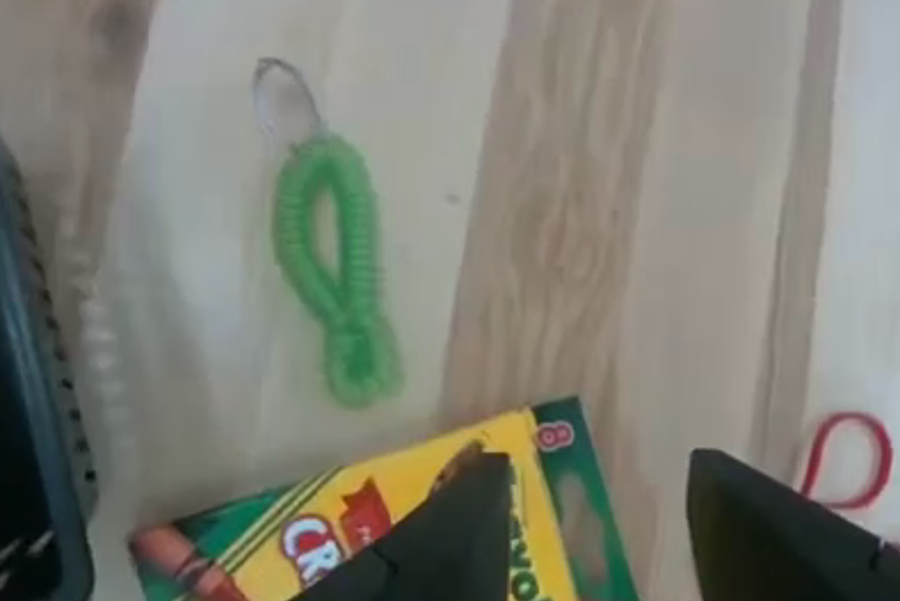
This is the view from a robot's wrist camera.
> how far ahead of the gripper tips is the crayon packet at (412, 481) along its axis
Use metres. No need to be exact.
0.06 metres
> Is the crayon packet at (412, 481) on the gripper's right or left side?
left
